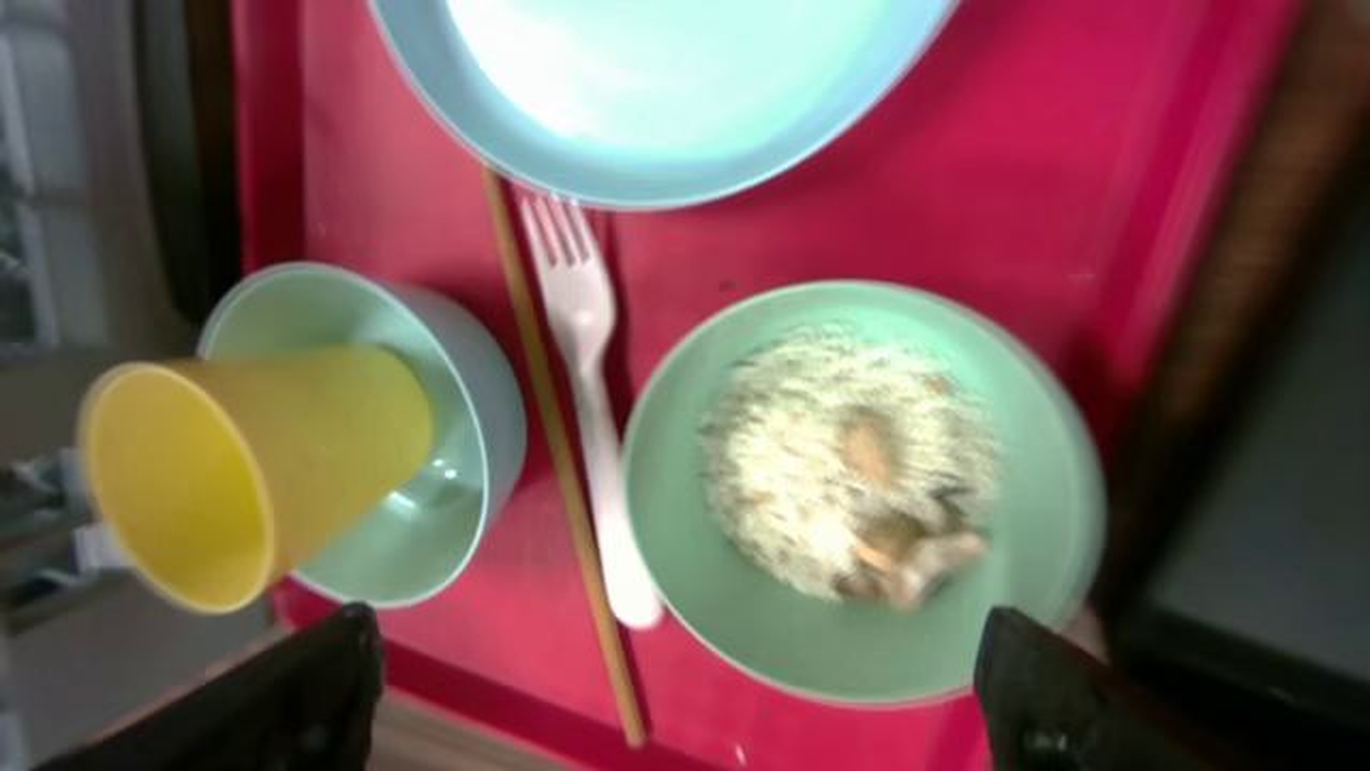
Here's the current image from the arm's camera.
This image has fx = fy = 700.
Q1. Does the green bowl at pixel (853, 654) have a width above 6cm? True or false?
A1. true

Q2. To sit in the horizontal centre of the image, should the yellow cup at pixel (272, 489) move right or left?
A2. right

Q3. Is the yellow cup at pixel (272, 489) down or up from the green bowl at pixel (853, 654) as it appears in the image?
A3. up

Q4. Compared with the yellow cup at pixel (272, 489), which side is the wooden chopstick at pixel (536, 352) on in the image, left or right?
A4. right

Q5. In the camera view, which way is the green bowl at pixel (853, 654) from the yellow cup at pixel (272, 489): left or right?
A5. right

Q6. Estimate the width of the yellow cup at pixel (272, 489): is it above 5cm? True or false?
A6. true

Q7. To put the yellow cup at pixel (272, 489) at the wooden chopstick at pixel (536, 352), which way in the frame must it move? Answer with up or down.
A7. up

